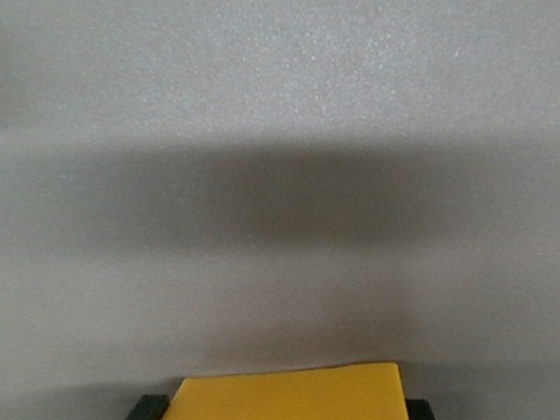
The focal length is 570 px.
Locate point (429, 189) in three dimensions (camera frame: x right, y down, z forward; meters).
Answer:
(0.041, -0.006, 0.153)

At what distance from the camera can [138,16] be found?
150mm

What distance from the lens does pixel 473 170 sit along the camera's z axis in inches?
5.94

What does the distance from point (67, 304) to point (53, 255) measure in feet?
0.05

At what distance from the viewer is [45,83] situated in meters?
0.15

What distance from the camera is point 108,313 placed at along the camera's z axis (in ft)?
0.54

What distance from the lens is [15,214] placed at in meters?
0.16

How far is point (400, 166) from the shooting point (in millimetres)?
152

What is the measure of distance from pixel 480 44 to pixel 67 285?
5.18 inches

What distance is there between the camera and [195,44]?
15.0cm

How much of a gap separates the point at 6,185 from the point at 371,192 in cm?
10.0

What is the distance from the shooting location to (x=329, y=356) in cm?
16.3

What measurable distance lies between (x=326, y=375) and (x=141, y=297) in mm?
57

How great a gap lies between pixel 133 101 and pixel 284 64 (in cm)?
4.2

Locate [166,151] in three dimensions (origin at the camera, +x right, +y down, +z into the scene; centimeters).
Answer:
(-3.0, -1.6, 15.5)

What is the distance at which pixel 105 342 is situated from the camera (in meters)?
0.17

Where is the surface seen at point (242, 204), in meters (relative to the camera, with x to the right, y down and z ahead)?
(-0.010, -0.002, 0.157)

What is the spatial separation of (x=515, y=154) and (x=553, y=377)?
6.6 centimetres
